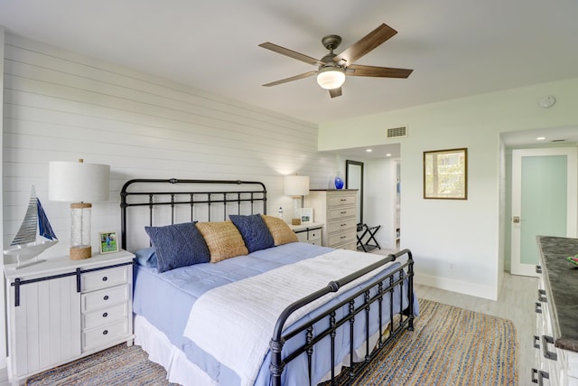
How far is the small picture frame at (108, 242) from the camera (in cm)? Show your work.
Endpoints: (108, 231), (108, 253)
Real size ≈ 20.5 cm
Apparent size = 253 - 231 = 22 px
Focal length ≈ 280 px
Distance = focal length × real size / apparent size = 280 × 20.5 / 22 = 260.9 cm
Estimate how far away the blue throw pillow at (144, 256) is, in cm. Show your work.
Endpoints: (135, 258), (156, 258)
Real size ≈ 19.2 cm
Apparent size = 156 - 135 = 21 px
Distance = focal length × real size / apparent size = 280 × 19.2 / 21 = 256.0 cm
